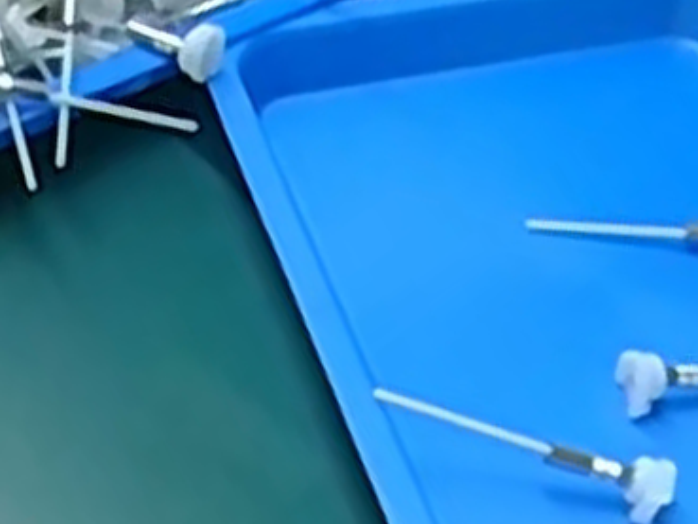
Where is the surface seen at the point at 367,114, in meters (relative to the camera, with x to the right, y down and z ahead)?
(0.007, -0.056, 0.562)

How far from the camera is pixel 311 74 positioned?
556 mm

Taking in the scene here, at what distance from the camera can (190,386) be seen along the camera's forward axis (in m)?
0.46

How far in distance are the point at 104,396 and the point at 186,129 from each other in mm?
108

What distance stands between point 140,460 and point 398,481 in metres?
0.08

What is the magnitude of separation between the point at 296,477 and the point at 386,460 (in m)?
0.04

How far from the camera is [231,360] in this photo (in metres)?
0.47

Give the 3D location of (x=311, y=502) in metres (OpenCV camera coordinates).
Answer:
(-0.011, 0.071, 0.430)

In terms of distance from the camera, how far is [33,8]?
0.53 metres

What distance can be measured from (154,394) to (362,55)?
0.17 m

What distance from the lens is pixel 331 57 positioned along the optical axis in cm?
55.8

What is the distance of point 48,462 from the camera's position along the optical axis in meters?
0.43

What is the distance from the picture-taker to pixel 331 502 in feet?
1.41

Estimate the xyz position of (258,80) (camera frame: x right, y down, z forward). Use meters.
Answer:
(-0.034, -0.067, 0.545)

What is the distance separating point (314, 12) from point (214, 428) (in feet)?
0.59

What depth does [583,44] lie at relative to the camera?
59.4 cm

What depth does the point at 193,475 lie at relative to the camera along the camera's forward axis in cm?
43.3

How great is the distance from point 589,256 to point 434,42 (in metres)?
0.11
